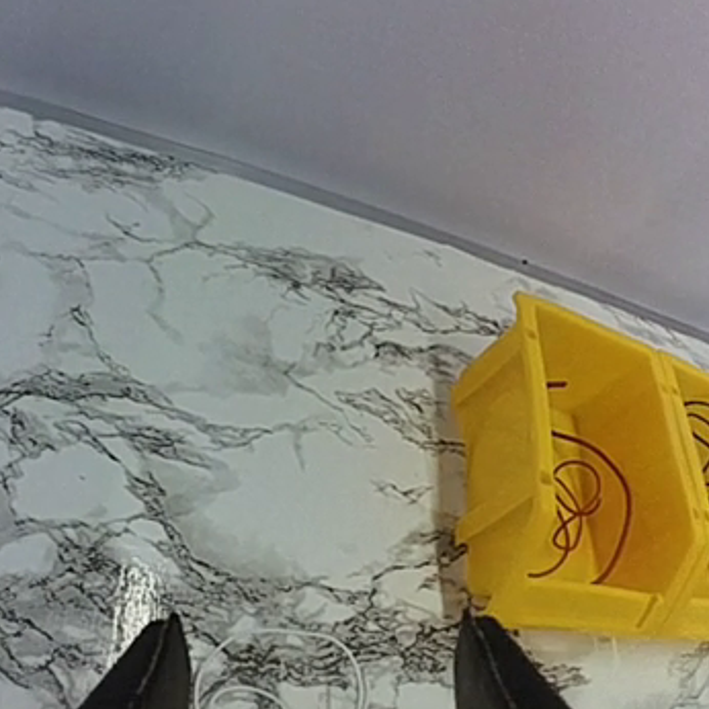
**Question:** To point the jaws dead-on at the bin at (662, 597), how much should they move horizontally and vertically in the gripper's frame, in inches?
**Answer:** Right 7.4 inches, down 7.7 inches

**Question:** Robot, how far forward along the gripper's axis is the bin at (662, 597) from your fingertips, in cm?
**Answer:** 15.9 centimetres

